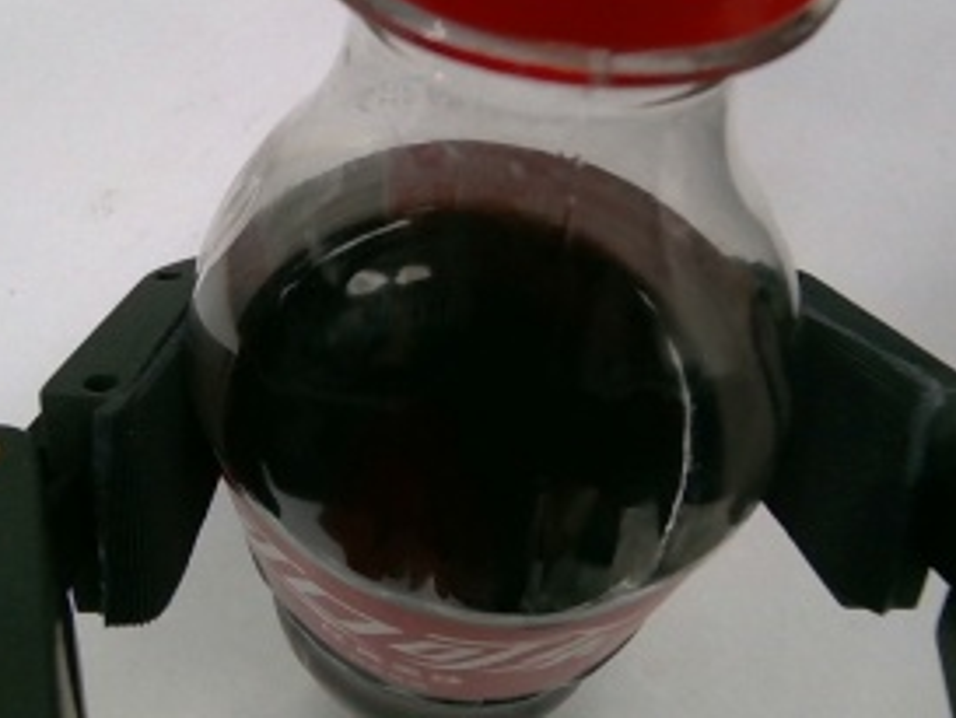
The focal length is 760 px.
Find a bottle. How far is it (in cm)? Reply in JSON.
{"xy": [492, 316], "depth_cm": 6.7}
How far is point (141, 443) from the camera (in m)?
0.07
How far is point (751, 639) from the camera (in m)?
0.18
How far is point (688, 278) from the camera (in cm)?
7.1
